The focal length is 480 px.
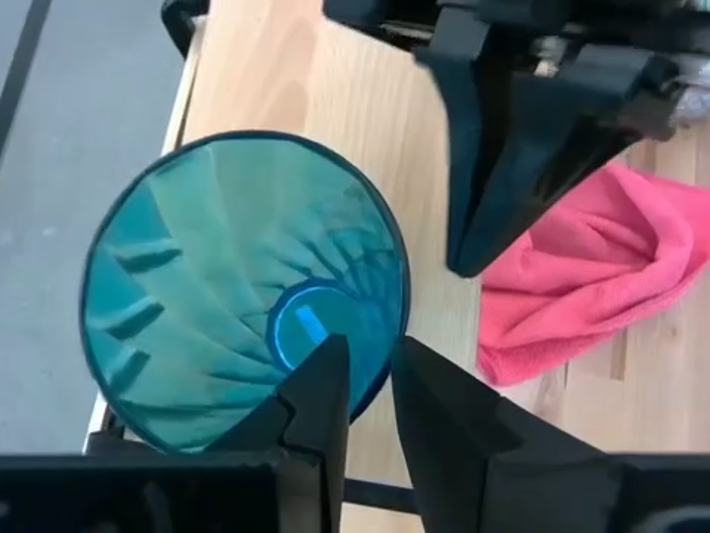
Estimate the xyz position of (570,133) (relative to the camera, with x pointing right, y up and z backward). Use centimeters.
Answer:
(6.3, 3.9, -14.4)

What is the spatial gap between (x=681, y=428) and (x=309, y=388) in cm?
42.1

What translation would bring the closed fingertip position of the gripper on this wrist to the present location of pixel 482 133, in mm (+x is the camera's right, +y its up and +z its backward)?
(40, 65, -56)

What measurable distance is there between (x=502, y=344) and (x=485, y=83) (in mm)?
265

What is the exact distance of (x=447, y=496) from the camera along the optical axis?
7.1 cm

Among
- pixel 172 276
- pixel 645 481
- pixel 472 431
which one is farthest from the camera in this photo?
pixel 172 276

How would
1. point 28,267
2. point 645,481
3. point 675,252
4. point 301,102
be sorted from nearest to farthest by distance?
point 645,481
point 301,102
point 675,252
point 28,267

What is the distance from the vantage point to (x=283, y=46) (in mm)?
320

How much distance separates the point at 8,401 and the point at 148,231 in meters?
1.58

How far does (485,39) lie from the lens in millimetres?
154

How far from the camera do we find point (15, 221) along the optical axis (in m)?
1.45

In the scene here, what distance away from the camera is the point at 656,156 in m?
0.43

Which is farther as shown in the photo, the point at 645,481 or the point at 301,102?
the point at 301,102

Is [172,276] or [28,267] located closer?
[172,276]

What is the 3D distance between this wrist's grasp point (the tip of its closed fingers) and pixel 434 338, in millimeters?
168

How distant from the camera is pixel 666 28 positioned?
127 mm

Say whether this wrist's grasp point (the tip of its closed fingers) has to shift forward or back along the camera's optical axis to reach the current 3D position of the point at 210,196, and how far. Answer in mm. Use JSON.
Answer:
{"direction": "forward", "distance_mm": 27}

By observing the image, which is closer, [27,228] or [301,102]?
[301,102]

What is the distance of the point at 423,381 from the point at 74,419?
151.4 cm

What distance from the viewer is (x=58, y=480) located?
3.3 centimetres

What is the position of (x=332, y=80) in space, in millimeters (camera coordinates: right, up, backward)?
(-15, 120, -311)

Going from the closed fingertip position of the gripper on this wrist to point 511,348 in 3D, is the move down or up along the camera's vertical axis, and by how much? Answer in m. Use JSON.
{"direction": "down", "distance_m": 0.045}

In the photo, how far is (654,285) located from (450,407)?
1.205ft

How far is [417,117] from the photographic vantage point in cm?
30.1

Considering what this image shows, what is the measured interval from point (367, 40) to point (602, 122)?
0.21 meters

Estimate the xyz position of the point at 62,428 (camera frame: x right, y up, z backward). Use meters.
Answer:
(-0.827, -0.458, -1.293)

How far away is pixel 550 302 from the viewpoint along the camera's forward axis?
39.2cm
